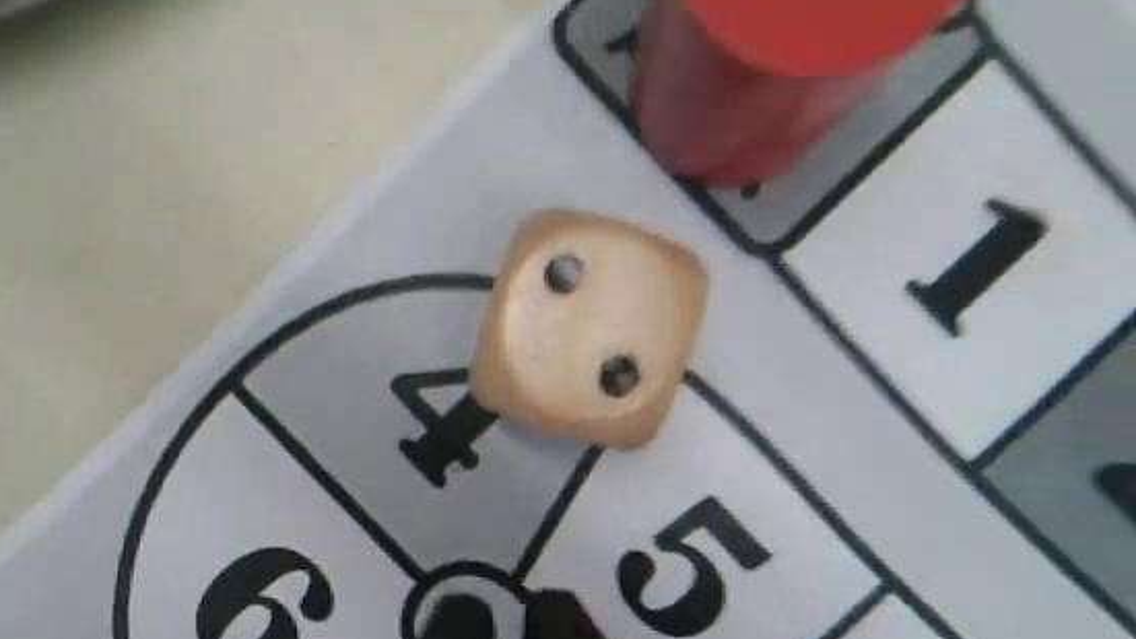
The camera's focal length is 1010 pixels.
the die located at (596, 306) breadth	2.8 cm
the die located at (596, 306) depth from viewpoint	14.0 cm
